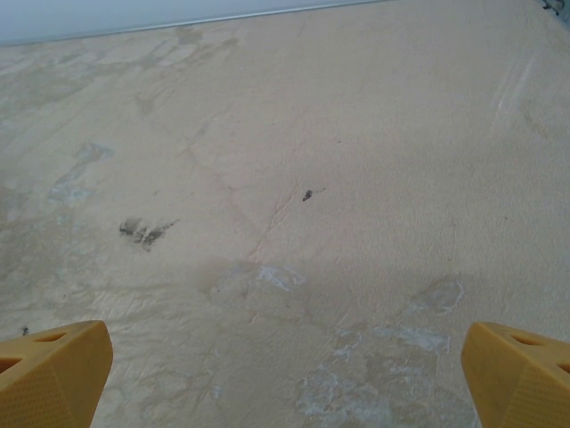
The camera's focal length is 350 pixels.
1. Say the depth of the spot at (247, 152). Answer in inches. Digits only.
9.4
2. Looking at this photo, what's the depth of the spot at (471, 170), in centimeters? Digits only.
20.8
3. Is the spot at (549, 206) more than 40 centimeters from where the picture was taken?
No
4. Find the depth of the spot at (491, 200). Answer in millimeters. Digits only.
194
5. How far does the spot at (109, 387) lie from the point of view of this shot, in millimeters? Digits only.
153
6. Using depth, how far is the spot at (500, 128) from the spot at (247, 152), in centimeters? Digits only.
16.9
